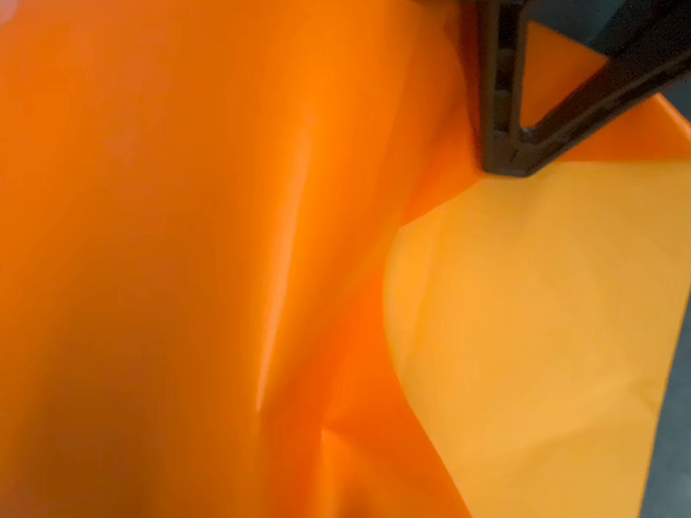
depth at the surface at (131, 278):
108 mm.
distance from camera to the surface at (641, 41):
124 mm.
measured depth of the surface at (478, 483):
149 mm.
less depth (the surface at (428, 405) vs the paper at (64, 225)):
The paper at (64, 225).
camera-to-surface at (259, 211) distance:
104 mm.
